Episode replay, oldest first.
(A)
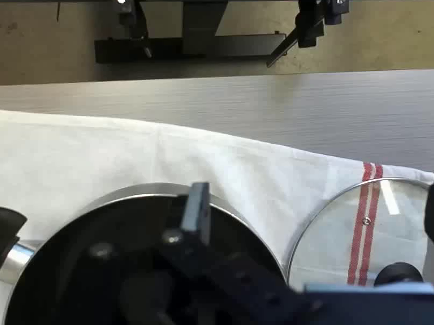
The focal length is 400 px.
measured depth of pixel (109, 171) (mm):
449
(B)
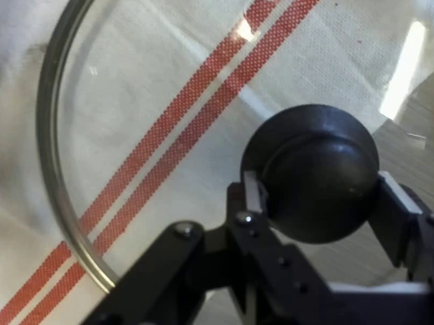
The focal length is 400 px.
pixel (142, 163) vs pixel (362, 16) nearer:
pixel (362, 16)
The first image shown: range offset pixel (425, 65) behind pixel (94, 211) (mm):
964
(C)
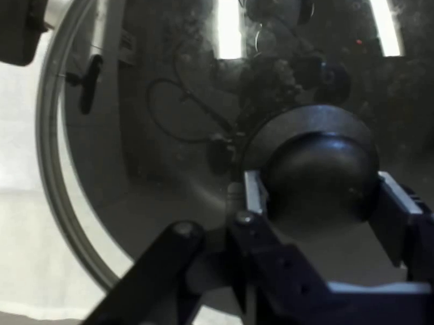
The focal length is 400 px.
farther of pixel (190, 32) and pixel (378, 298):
pixel (190, 32)
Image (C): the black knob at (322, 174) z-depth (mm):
150
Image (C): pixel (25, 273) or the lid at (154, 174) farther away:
pixel (25, 273)
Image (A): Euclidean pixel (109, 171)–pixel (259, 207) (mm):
174
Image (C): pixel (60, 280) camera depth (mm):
378
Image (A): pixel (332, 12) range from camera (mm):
411
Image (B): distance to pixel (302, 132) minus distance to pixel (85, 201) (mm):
-77
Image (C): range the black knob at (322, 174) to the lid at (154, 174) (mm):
94
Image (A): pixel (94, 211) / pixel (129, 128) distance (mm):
127
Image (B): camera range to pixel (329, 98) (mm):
209
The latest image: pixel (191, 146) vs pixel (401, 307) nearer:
pixel (401, 307)
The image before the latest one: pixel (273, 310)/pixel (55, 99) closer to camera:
pixel (273, 310)
